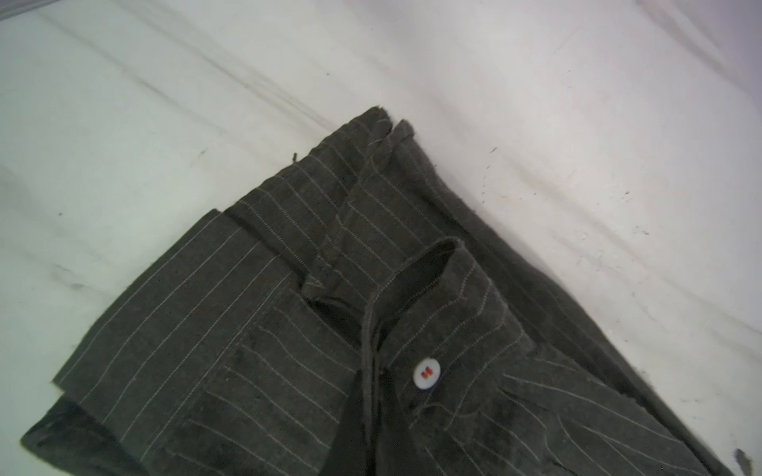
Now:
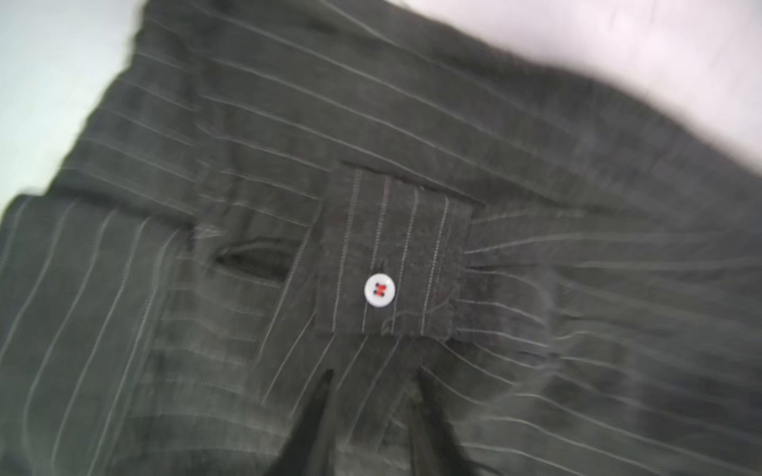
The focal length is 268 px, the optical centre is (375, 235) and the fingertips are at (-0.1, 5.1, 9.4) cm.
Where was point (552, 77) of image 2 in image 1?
[539, 278]
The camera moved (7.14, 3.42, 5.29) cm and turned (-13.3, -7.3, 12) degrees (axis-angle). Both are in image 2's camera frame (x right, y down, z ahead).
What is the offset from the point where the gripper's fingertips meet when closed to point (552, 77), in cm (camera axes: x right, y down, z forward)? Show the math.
Same point in image 1: (539, 278)
Lens distortion: small, but non-square pixels can throw off triangulation
Depth: about 12.2 cm
Right of the camera: about 8.1 cm
Down from the camera: about -6.7 cm
From the fingertips = (right, down, depth) - fingertips = (8.1, -6.7, 12.2) - (-0.1, 5.1, 9.4) = (8.2, -11.8, 2.8) cm
Between the fingers? no
